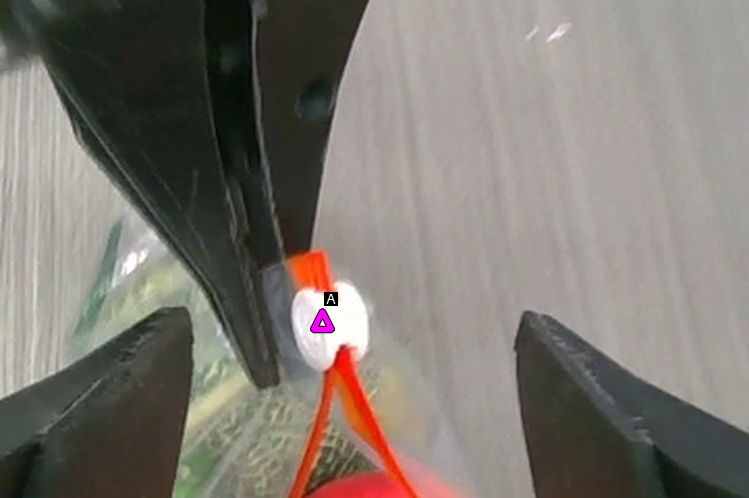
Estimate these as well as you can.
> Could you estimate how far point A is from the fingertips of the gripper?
My estimate: 0.007 meters.
